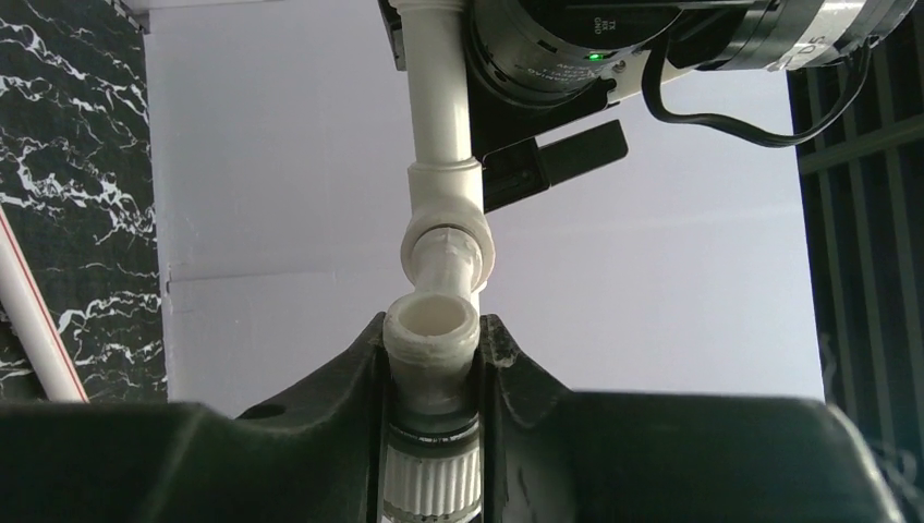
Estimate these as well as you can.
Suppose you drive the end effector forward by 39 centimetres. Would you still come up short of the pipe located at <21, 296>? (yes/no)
No
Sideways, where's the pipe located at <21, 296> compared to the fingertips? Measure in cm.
Left by 36.3 centimetres
